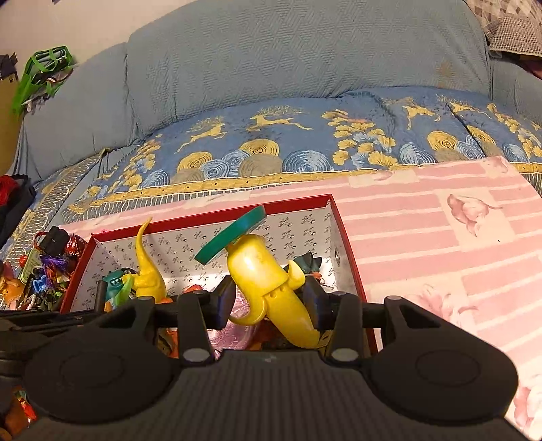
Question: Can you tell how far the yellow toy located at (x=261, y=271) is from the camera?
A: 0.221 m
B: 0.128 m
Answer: B

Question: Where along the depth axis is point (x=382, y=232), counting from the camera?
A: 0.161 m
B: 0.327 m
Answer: B

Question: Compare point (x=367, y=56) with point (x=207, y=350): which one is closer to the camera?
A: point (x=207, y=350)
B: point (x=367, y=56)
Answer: A

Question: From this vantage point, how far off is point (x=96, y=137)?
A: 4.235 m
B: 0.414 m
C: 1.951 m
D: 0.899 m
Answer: D

